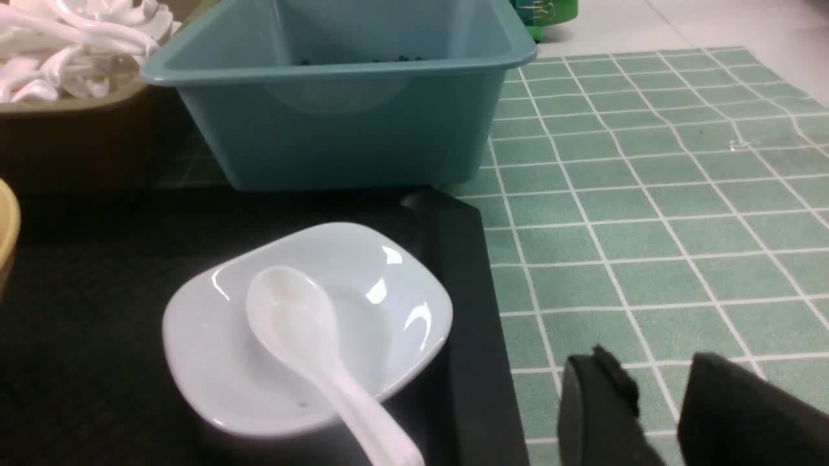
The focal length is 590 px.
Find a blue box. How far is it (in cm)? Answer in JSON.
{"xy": [337, 135], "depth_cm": 36.8}
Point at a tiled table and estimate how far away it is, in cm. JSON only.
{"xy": [647, 213], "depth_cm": 40.2}
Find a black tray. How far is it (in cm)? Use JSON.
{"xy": [466, 290], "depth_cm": 29.9}
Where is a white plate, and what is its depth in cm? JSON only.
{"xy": [220, 362], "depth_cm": 28.2}
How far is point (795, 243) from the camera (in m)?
0.371
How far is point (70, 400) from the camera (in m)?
0.287
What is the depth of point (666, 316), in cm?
32.5
